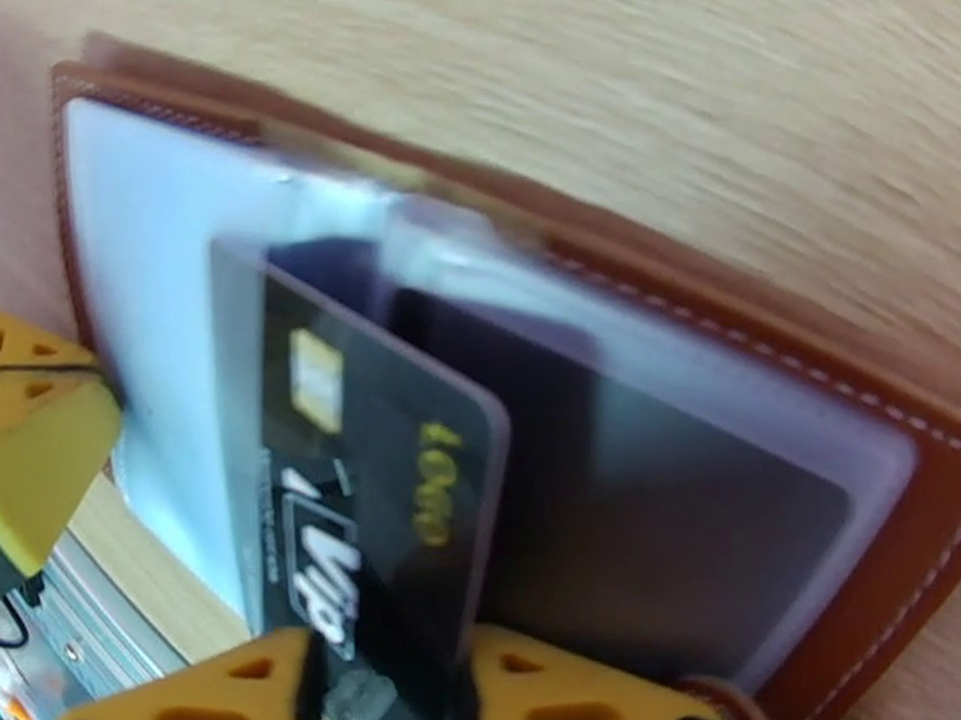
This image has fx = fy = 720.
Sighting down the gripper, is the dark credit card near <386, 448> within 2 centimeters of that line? no
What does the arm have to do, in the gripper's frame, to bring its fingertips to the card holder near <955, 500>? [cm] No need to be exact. 6 centimeters to the right; 4 centimeters up; 2 centimeters back
